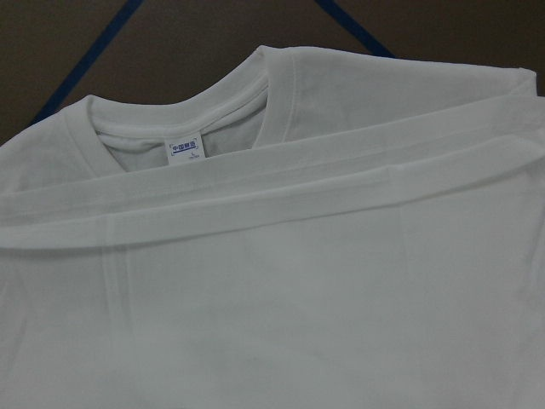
1. Tell me how far into the scene the surface at (403, 70) sits, measured from the camera. A rough figure will do. Spell it out.
thirty-one centimetres
2. What is the depth value of the surface at (305, 265)? A rough figure will do. Spell it out.
thirty-two centimetres
3. Tell me the distance from the viewpoint to the surface at (149, 57). A rough figure will do. Spell it out.
thirty-two centimetres
4. Camera distance of the surface at (420, 299)? A rough figure will do. Spell it out.
thirty-two centimetres
